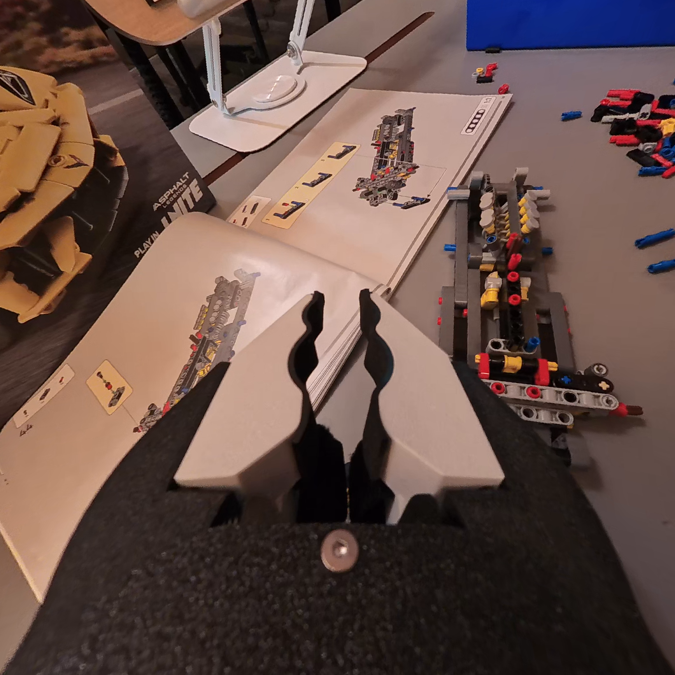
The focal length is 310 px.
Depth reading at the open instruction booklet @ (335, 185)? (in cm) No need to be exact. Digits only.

30

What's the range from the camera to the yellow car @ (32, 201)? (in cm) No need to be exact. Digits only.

22

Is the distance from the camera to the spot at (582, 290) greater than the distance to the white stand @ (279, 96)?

No.

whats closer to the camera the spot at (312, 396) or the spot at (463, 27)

spot at (312, 396)

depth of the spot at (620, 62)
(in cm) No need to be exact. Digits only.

30

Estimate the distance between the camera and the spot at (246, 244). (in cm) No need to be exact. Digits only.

25

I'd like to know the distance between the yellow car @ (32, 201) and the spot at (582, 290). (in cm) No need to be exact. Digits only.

37

